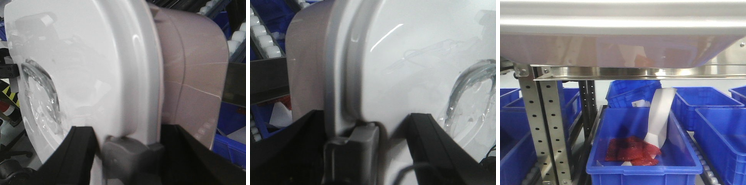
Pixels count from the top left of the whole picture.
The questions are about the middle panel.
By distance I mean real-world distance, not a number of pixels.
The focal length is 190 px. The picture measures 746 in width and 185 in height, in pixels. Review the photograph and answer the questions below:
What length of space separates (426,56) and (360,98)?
4.3cm

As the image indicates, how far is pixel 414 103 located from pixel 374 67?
0.04 metres

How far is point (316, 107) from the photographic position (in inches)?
4.11

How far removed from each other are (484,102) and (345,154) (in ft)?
0.43

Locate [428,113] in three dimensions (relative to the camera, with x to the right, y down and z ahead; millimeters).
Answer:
(35, 18, 114)

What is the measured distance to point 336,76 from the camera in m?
0.08

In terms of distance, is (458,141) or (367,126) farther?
(458,141)

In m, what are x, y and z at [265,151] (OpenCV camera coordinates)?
(-0.036, 0.023, 0.067)

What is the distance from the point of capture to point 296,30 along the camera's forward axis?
0.365 ft

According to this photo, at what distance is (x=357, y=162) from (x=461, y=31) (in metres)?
0.09

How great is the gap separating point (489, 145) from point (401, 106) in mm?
158

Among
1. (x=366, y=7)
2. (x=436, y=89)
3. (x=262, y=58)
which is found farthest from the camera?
(x=262, y=58)

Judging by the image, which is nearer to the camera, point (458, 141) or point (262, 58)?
point (458, 141)

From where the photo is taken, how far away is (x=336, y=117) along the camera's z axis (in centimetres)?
8.9

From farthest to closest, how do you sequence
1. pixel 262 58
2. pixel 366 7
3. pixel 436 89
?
pixel 262 58
pixel 436 89
pixel 366 7

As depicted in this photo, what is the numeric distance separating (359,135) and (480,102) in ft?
0.38

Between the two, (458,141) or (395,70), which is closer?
(395,70)

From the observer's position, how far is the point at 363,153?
0.08 metres

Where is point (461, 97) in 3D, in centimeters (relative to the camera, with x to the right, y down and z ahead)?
(6.6, 0.9, 13.7)

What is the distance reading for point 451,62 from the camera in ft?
0.38

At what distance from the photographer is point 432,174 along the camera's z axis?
0.07 metres

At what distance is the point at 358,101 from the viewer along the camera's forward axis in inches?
3.39

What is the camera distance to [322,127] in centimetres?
9.1
